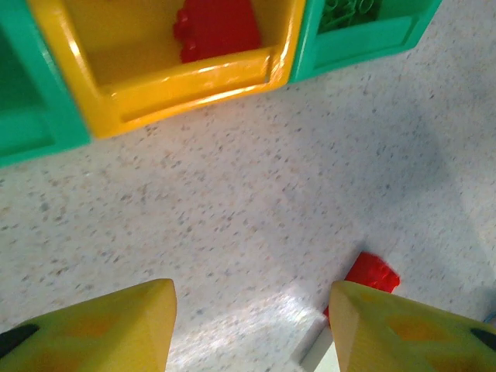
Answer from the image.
To face the red lego near (211, 27) head-on, the hand should translate 25 mm left and 75 mm up.
The separation between the fingertips and the green bin near (345, 32) measures 174 mm.
The distance from the camera to the red lego near (211, 27) is 170 mm.
